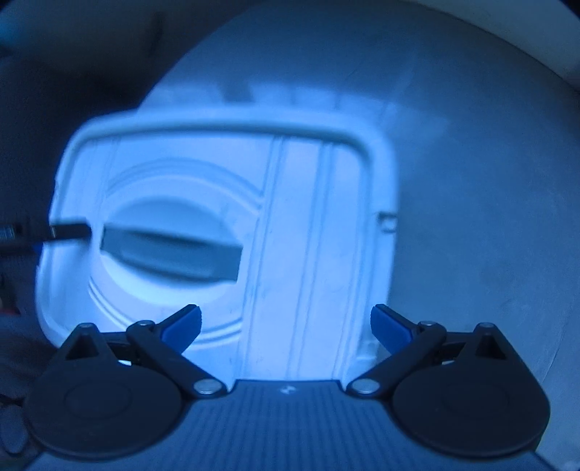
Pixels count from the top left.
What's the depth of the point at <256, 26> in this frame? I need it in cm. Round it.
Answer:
Roughly 33cm
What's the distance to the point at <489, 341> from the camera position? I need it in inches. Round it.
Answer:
Roughly 3in
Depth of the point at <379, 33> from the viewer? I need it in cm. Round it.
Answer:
Roughly 30cm
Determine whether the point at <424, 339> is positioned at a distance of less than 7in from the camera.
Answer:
Yes
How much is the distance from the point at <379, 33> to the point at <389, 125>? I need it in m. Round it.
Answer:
Roughly 0.18m
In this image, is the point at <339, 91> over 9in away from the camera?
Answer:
Yes
